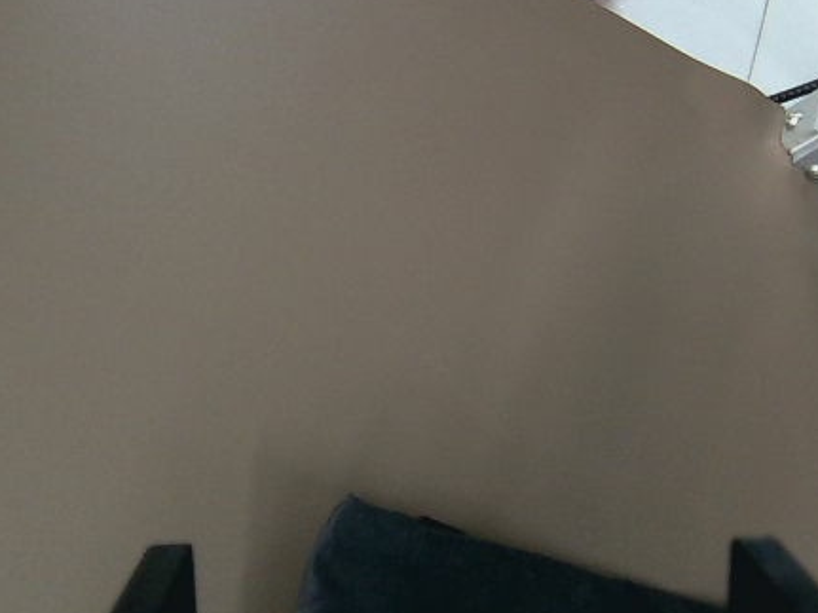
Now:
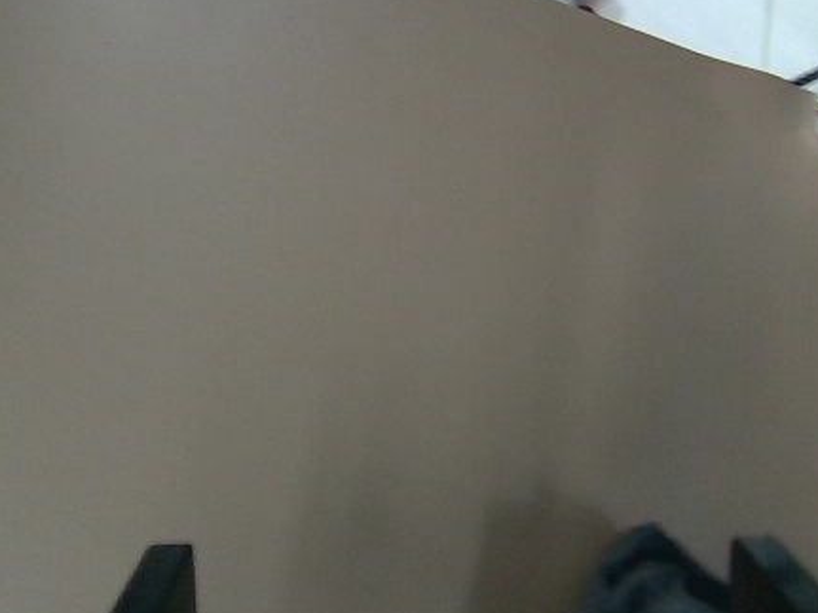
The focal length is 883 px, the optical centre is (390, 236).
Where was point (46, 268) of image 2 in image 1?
[245, 312]
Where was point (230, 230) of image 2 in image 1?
[393, 267]
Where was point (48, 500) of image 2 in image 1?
[270, 514]
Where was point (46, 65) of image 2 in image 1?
[224, 137]
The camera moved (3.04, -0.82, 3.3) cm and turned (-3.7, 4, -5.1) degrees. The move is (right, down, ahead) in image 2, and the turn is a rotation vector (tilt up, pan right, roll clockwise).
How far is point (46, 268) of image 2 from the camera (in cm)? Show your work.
In image 1: (245, 312)
Lens distortion: small
Without the rotation = (245, 312) rotated by (3.7, -4, 5.1) degrees = (178, 239)
Shift in x = 178 - 46 = 132 px
Pixels from centre = 178 - 390 = -212 px
Depth = (focal length × move right - pixels from centre × move ahead) / shift = (883 × 3.04 - (-212) × 3.3) / 132 = (2684.32 - (-699.6)) / 132 = 3383.92 / 132 = 25.6 cm
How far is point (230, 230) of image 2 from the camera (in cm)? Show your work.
In image 1: (393, 267)
Lens distortion: small
Without the rotation = (393, 267) rotated by (3.7, -4, 5.1) degrees = (331, 207)
Shift in x = 331 - 230 = 101 px
Pixels from centre = 331 - 390 = -59 px
Depth = (focal length × move right - pixels from centre × move ahead) / shift = (883 × 3.04 - (-59) × 3.3) / 101 = (2684.32 - (-194.7)) / 101 = 2879.02 / 101 = 28.5 cm
